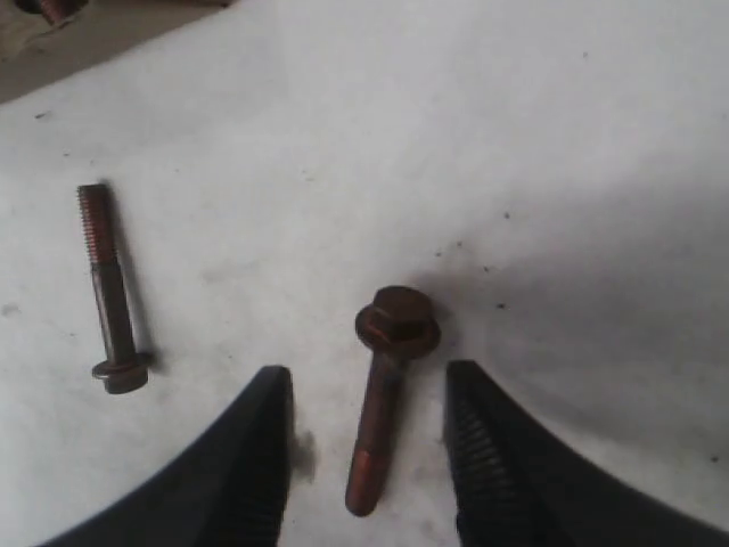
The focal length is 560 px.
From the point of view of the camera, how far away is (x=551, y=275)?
0.120 metres

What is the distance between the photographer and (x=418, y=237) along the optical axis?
0.135 meters

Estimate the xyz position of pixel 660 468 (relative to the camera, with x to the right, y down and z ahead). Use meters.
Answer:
(0.062, 0.046, 0.119)

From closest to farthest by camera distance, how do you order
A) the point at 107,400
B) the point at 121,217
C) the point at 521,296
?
the point at 521,296, the point at 121,217, the point at 107,400

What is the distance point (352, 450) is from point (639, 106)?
120 mm

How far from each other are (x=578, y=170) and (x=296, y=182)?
7.2 cm

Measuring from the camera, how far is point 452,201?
128mm

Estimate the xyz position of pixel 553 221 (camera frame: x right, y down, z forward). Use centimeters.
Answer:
(3.9, -0.6, 11.7)

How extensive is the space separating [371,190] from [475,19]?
0.045 metres

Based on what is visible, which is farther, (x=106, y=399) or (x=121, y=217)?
(x=106, y=399)

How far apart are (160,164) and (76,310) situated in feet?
0.293

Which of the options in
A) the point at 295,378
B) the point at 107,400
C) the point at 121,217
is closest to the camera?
the point at 295,378

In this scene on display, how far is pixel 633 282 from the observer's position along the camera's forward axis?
0.112m

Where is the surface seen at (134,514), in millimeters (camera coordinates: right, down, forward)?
(-27, 32, 68)

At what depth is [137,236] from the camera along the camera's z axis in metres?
0.195

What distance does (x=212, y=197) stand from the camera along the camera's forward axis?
0.557 feet

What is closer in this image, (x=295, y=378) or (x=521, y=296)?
(x=521, y=296)

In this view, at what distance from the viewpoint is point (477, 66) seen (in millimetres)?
117

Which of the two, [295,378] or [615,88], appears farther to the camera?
[295,378]

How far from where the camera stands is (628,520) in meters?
0.064

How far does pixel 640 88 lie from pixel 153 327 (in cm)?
17.2

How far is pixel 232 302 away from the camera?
0.177 metres

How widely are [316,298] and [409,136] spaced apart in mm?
55
